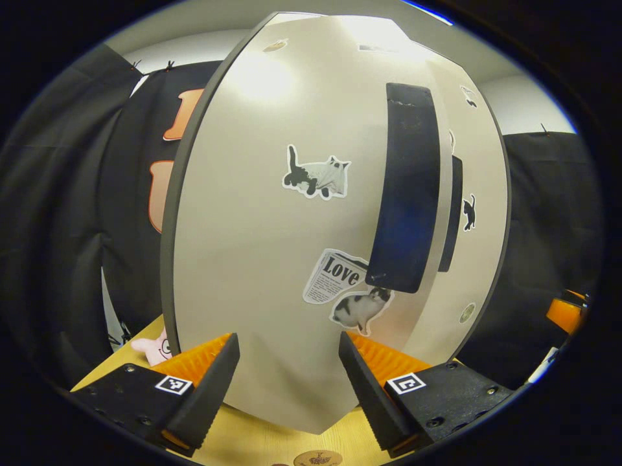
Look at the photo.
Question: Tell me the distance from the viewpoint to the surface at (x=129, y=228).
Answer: 56.1 centimetres

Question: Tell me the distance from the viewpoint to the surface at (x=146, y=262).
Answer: 59.8 centimetres

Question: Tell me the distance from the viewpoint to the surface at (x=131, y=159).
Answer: 52.6 centimetres

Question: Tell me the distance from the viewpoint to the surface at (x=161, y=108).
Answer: 53.5 centimetres

